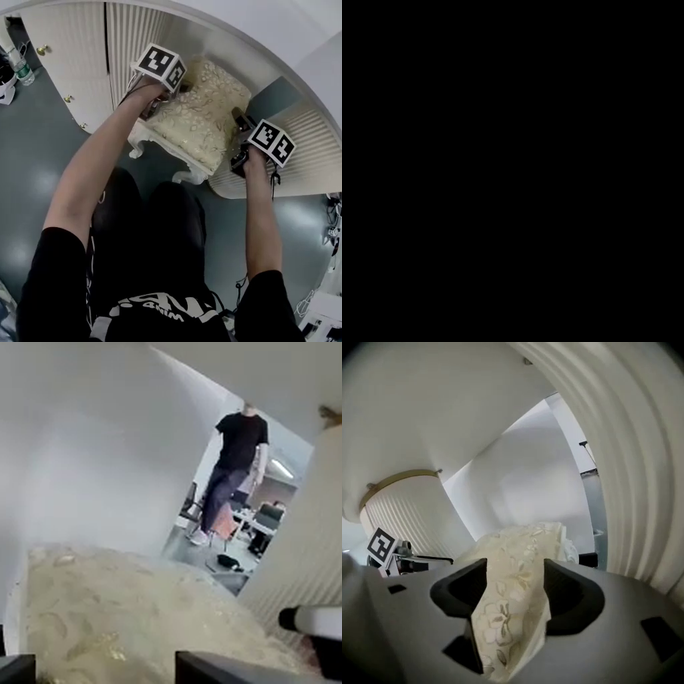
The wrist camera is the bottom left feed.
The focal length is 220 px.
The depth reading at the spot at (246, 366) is 0.343 meters.
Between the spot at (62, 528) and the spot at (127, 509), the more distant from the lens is the spot at (127, 509).
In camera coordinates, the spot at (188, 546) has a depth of 2.313 meters.
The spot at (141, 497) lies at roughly 0.514 meters from the camera.
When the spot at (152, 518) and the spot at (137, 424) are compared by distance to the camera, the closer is the spot at (137, 424).
